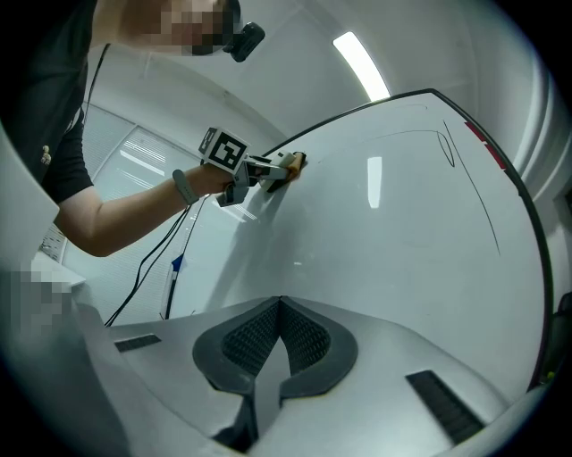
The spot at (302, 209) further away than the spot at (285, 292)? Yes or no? yes
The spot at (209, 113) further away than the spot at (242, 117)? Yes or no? no
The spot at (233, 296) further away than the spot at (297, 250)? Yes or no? yes
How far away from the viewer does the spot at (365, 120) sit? 0.23 m from the camera.
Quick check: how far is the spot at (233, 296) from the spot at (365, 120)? I'd say 0.49 m.
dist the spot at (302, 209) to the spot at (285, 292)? Close to 0.15 m.
